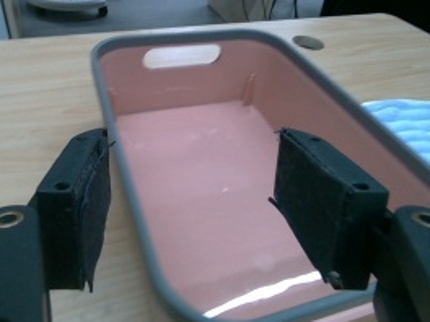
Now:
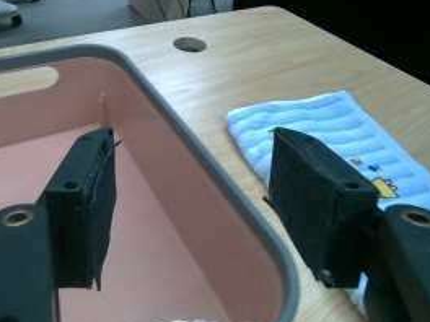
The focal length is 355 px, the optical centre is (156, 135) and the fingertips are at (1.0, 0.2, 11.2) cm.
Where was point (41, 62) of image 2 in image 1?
[210, 40]
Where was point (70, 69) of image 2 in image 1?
[230, 48]
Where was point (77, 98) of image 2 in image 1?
[229, 75]
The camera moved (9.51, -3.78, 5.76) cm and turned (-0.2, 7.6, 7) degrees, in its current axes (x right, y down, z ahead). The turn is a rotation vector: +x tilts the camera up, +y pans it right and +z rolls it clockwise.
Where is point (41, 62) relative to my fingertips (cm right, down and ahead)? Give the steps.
Match in image 1: (210, 40)
Lens distortion: small
With the camera's turn undone = (210, 40) rotated by (0.2, -7.6, -7) degrees = (151, 37)
Disparity in x = 151 - 41 = 110 px
Pixels from centre = 151 - 156 = -5 px
Depth = (focal length * move right - pixels from centre * move ahead) / disparity = (355 * 9.51 - (-5) * 5.76) / 110 = (3376.05 - (-28.8)) / 110 = 3404.85 / 110 = 31.0 cm
Right of the camera = (x - centre x) * depth / focal length = (41 - 156) * 31.0 / 355 = -10.0 cm
Down from the camera = (y - centre y) * depth / focal length = (62 - 135) * 31.0 / 355 = -6.4 cm
From the fingertips = (right, down, depth) - fingertips = (-10.0, -6.4, 31.0) - (1.0, 0.2, 11.2) = (-11.0, -6.6, 19.8) cm
If I closed now, would that point be between the fingertips? no
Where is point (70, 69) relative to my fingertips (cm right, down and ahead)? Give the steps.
Match in image 1: (230, 48)
Lens distortion: small
With the camera's turn undone = (230, 48) rotated by (0.2, -7.6, -7) degrees = (171, 43)
Disparity in x = 171 - 70 = 101 px
Pixels from centre = 171 - 156 = 15 px
Depth = (focal length * move right - pixels from centre * move ahead) / disparity = (355 * 9.51 - 15 * 5.76) / 101 = (3376.05 - 86.4) / 101 = 3289.65 / 101 = 32.6 cm
Right of the camera = (x - centre x) * depth / focal length = (70 - 156) * 32.6 / 355 = -7.9 cm
Down from the camera = (y - centre y) * depth / focal length = (69 - 135) * 32.6 / 355 = -6.1 cm
From the fingertips = (right, down, depth) - fingertips = (-7.9, -6.1, 32.6) - (1.0, 0.2, 11.2) = (-8.9, -6.3, 21.4) cm
If I closed now, would that point be between the fingertips? no
